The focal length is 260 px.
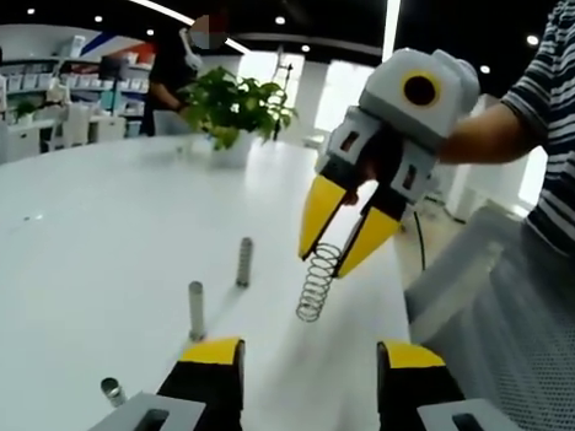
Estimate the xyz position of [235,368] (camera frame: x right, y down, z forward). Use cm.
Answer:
(-2.0, 5.6, 8.2)

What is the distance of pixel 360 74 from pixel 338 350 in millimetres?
5262

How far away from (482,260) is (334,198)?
23.9 cm

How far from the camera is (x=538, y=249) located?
16.8cm

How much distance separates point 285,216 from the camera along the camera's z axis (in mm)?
515

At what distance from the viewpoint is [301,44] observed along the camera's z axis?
172.49 inches

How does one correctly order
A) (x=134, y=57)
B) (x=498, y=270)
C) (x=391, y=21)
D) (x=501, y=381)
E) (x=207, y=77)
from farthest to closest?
(x=134, y=57) → (x=391, y=21) → (x=207, y=77) → (x=498, y=270) → (x=501, y=381)

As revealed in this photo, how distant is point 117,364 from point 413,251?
2.755m

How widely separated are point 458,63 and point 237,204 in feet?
1.518

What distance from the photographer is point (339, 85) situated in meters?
4.548

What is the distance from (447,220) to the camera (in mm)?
3792

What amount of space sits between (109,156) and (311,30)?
4526mm

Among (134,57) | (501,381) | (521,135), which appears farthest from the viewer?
(134,57)

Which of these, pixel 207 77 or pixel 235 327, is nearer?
pixel 235 327

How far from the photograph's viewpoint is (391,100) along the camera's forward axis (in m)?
0.166

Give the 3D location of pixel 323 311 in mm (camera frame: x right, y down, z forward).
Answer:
(38, 105, 269)

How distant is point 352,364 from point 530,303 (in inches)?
7.42

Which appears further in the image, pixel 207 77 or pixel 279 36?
pixel 279 36

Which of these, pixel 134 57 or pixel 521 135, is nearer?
pixel 521 135

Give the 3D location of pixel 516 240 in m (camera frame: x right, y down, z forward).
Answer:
(0.250, 0.026, 0.203)

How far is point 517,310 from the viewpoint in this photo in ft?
0.558

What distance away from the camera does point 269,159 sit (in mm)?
1113

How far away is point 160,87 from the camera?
46.50 inches
